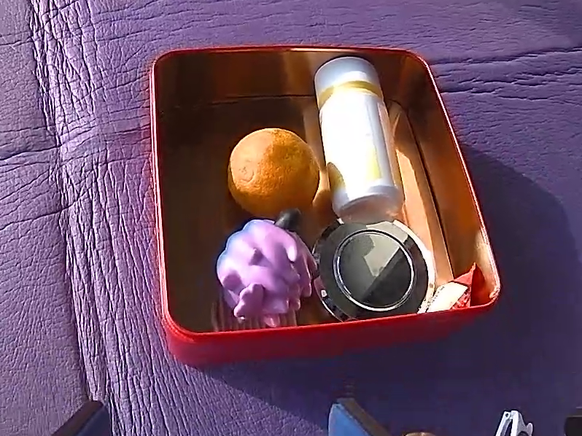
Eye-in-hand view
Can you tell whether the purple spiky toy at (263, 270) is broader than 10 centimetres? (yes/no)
no
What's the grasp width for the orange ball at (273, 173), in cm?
Close to 5.4 centimetres.
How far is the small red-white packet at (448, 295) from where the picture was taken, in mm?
I'd estimate 300 millimetres.
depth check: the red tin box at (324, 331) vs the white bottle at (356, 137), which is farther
The white bottle is deeper.
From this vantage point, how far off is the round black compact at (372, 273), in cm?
31.0 centimetres or so.
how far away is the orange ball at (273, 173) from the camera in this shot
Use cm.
Estimated at 30.3 centimetres.
